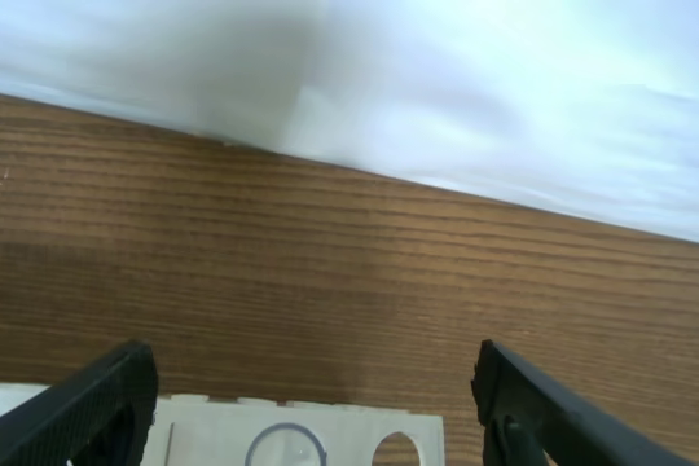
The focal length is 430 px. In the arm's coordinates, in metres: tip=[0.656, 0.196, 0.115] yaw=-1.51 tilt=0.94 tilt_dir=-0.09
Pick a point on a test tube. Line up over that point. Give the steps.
Test tube: pixel (285, 447)
Going straight down, the gripper lands at: (262, 399)
Error right in the picture ≈ -0.001 m
Error up in the picture ≈ -0.018 m
Picture right, in the arm's axes = (cos(yaw), sin(yaw)) = (cos(-1.51), sin(-1.51)) = (0.061, -0.998)
Picture up, in the arm's axes = (-sin(yaw), cos(yaw)) = (0.998, 0.061)
Move = error right × picture right + error up × picture up = -0.001 × (0.061, -0.998) + (-0.018) × (0.998, 0.061) = (-0.018, 0.000) m
Goal = tip + move = (0.656, 0.196) + (-0.018, 0.000) = (0.638, 0.196) m
Distance to move = √((-0.018)² + 0.000²) = 0.018 m
Lined up already (within 0.02 m)? 0.018 < 0.02, so yes
